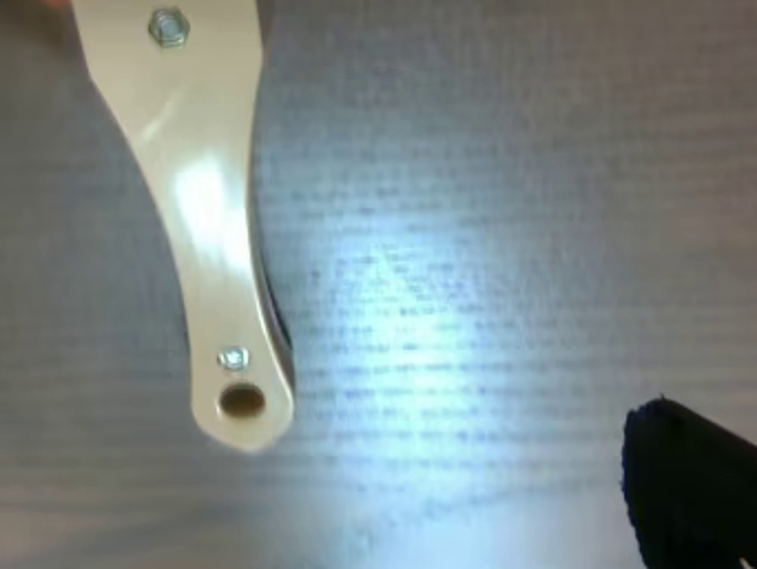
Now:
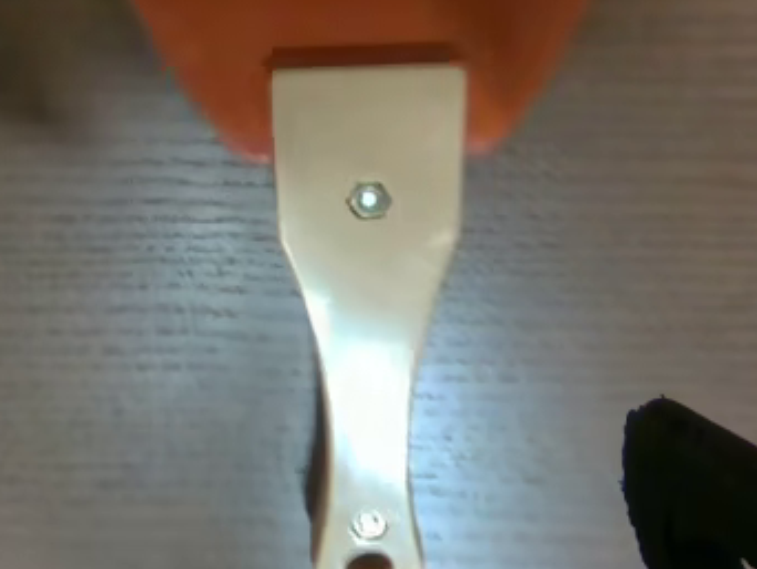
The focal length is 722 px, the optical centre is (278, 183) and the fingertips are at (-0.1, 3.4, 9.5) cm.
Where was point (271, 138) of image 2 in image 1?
out of view
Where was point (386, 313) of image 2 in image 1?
[207, 142]
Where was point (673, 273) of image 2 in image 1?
[512, 89]
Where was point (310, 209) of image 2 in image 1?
[114, 43]
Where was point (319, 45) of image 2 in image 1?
out of view
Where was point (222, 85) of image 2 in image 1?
out of view
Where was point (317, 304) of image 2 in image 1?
[140, 140]
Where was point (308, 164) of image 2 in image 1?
out of view
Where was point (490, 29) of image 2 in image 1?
out of view
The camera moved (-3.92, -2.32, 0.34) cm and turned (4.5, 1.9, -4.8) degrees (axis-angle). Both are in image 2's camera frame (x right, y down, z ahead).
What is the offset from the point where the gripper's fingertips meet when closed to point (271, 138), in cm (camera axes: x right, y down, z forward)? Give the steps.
Same point in image 1: out of view, so can't triangulate
Estimated depth ~ 13.3 cm
Right of the camera = (x - centre x) * depth / focal length = (271 - 278) * 13.3 / 722 = -0.1 cm
Down from the camera = (y - centre y) * depth / focal length = (138 - 183) * 13.3 / 722 = -0.8 cm
From the fingertips = (right, down, depth) - fingertips = (-0.1, -0.8, 13.3) - (-0.1, 3.4, 9.5) = (0.0, -4.2, 3.8) cm
Between the fingers? no
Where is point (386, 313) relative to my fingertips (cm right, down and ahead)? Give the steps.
Same point in image 1: (207, 142)
Lens distortion: small
Without the rotation = (207, 142) rotated by (-4.5, -1.9, 4.8) degrees = (184, 192)
Disparity in x = 184 - 386 = -202 px
Pixels from centre = 184 - 278 = -94 px
Depth = (focal length * move right - pixels from centre * move ahead) / disparity = (722 * (-3.92) - (-94) * 0.34) / (-202) = (-2830.24 - (-31.96)) / (-202) = -2798.28 / (-202) = 13.9 cm
Right of the camera = (x - centre x) * depth / focal length = (386 - 278) * 13.9 / 722 = 2.1 cm
Down from the camera = (y - centre y) * depth / focal length = (313 - 183) * 13.9 / 722 = 2.5 cm
From the fingertips = (right, down, depth) - fingertips = (2.1, 2.5, 13.9) - (-0.1, 3.4, 9.5) = (2.2, -0.9, 4.4) cm
Between the fingers? no
